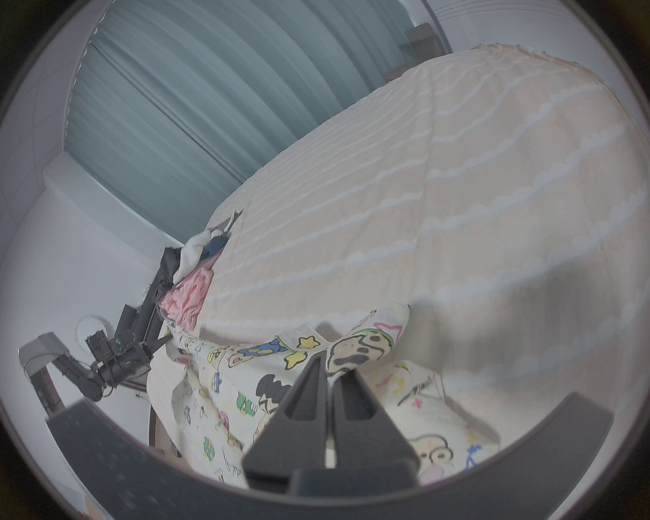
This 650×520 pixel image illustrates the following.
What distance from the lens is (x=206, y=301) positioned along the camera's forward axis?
47.5cm

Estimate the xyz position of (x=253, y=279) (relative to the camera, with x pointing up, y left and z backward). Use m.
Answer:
(-0.041, 0.152, -0.360)

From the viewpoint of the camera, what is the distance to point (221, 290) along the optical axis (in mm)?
441

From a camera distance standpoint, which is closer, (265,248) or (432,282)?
(432,282)

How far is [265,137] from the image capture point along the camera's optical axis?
1.140 meters

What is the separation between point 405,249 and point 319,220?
0.179 metres

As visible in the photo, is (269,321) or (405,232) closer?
(405,232)

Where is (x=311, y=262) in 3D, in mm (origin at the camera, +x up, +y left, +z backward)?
(-4, 21, -278)

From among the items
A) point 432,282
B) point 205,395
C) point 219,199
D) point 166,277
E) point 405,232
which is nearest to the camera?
point 432,282

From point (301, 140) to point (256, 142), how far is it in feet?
1.833

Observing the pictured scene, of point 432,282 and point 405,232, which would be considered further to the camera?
point 405,232

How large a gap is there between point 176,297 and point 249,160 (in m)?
1.243

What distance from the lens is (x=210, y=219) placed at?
1.243m

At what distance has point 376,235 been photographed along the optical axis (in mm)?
229

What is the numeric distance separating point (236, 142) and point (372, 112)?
3.848ft

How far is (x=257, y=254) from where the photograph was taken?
16.15 inches

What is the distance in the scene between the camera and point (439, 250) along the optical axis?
163 millimetres

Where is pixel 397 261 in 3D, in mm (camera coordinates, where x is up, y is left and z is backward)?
(-2, -82, -193)

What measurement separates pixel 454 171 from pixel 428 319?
0.624ft

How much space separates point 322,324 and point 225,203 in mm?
1317

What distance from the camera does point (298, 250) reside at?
12.45 inches

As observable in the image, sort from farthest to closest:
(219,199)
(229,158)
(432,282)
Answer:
1. (219,199)
2. (229,158)
3. (432,282)

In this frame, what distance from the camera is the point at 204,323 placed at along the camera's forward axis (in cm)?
40.9
